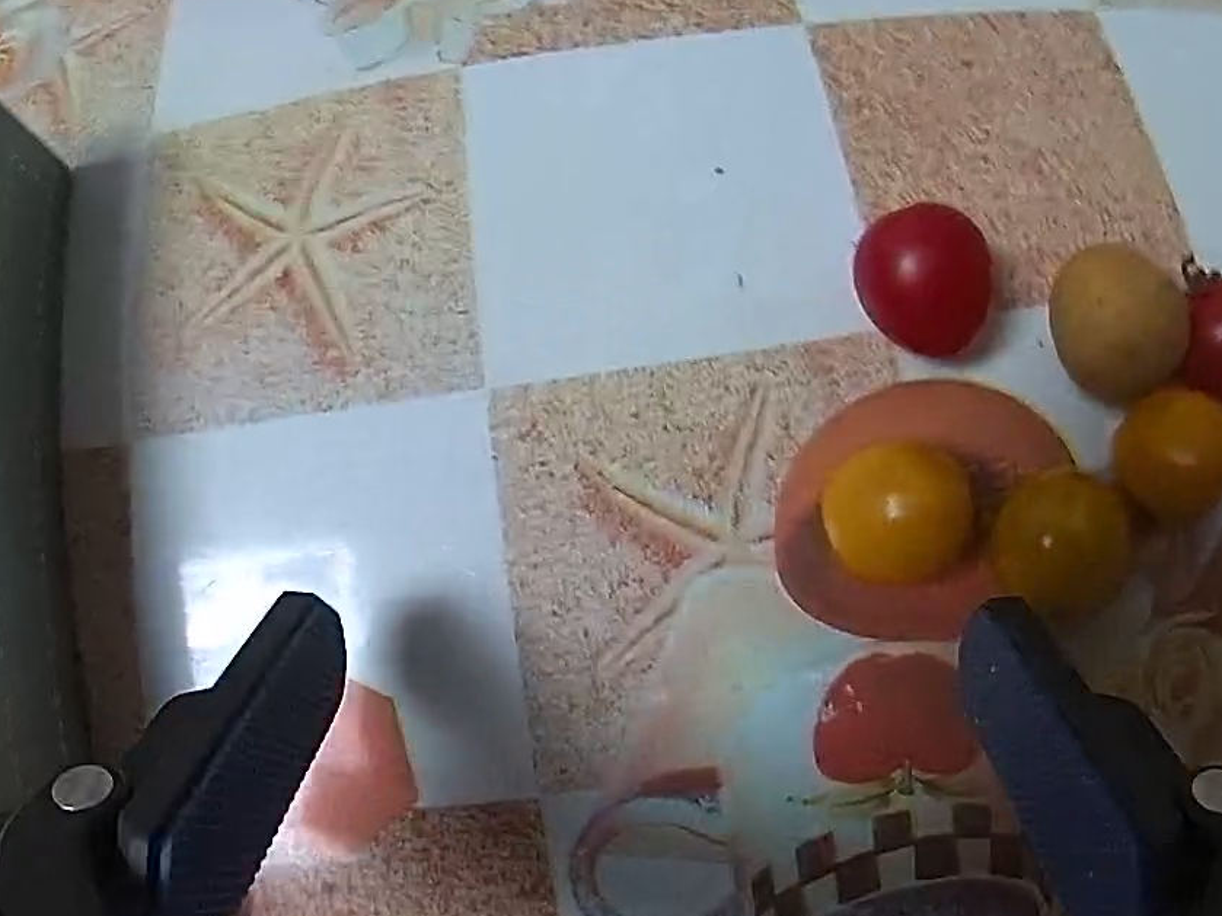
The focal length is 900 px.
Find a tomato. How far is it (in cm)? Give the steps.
Pixel: (925, 268)
Endpoints: (923, 203), (923, 354)
Span in the image = 354 − 203 = 151 px
Physical span ≈ 2.3 cm
Distance from the camera = focal length × physical span ÷ span in the image = 900 × 2.3 ÷ 151 = 13.7 cm
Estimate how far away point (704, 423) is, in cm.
14.0
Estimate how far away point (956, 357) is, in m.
0.143
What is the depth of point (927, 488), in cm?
11.9
